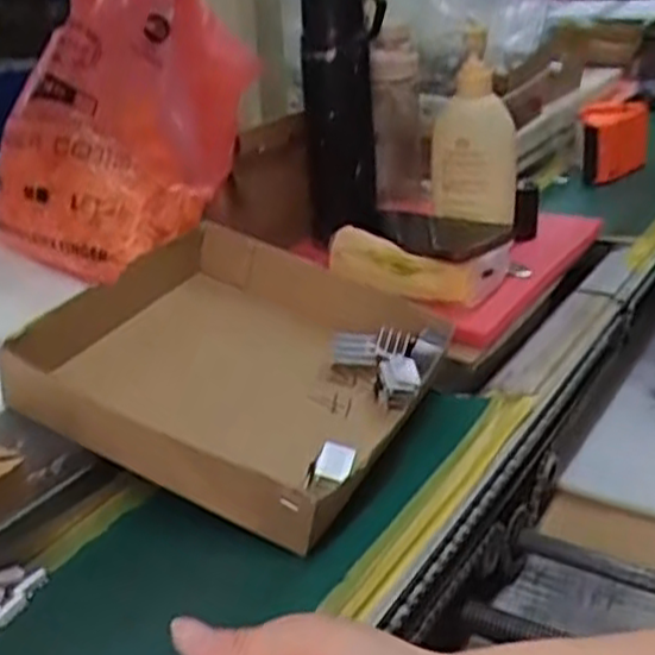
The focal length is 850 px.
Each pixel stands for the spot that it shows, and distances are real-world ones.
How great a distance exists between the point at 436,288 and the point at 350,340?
110 mm

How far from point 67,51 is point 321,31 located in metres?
0.219

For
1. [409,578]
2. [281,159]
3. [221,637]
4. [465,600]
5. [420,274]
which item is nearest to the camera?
[221,637]

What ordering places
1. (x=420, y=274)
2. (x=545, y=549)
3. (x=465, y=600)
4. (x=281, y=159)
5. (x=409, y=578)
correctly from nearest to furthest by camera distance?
(x=409, y=578) < (x=465, y=600) < (x=545, y=549) < (x=420, y=274) < (x=281, y=159)

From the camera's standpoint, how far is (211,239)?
0.685m

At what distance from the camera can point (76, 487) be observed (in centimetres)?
49.6

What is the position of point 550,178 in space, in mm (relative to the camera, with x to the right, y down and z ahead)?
(307, -204, 1177)

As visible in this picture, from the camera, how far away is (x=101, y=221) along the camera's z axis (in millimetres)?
671

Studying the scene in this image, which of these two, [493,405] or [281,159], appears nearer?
[493,405]

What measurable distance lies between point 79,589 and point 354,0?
20.61 inches

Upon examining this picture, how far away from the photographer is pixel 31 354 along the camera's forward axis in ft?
1.706

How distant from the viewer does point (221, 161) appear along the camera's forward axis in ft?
2.339

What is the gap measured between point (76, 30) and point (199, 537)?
1.390 ft

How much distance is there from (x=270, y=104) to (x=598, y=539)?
2.264 feet

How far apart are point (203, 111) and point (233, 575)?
0.397 meters

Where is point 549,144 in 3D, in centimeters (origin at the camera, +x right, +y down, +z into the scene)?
(36.9, -30.4, 142.1)

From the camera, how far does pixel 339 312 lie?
671 millimetres

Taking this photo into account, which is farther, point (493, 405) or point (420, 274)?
point (420, 274)

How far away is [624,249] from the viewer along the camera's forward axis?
0.885 meters

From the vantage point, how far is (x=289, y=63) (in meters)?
1.014

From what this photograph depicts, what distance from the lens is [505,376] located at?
24.62 inches

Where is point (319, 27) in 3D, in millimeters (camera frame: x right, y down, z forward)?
(-7, -263, 753)

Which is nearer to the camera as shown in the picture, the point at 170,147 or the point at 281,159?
the point at 170,147
